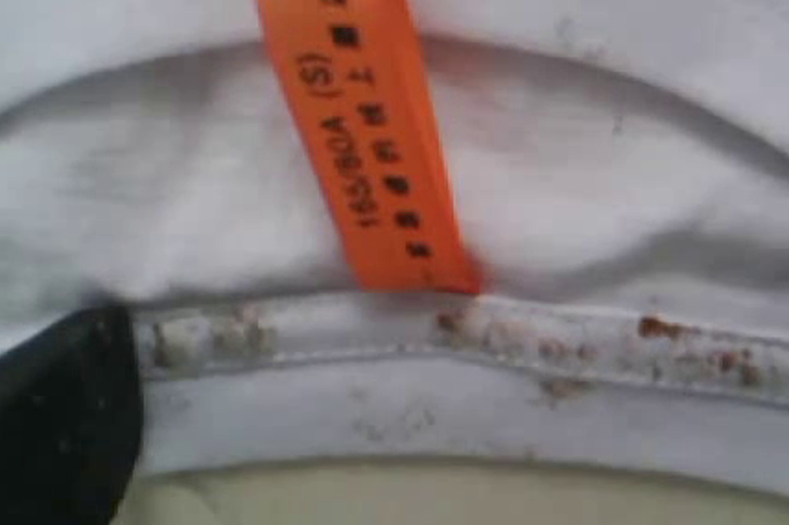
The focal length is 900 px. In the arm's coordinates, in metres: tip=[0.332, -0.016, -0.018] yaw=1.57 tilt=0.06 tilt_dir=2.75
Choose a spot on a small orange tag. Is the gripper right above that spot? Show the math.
Small orange tag: pixel (340, 35)
Spot straight below the gripper: (502, 376)
Error right in the image ≈ -0.017 m
Error up in the image ≈ 0.049 m
Image right, in the arm's axes = (cos(yaw), sin(yaw)) = (cos(1.57), sin(1.57)) = (0.001, 1.000)
Image up, in the arm's axes = (-sin(yaw), cos(yaw)) = (-1.000, 0.001)
Move = error right * image right + error up * image up = -0.017 * (0.001, 1.000) + 0.049 * (-1.000, 0.001) = (-0.049, -0.017) m
New position = tip + move = (0.332, -0.016) + (-0.049, -0.017) = (0.283, -0.033) m
Length of the move = sqrt((-0.049)^2 + (-0.017)^2) = 0.052 m
Lined up (within 0.02 m)? 0.052 >= 0.02, so no
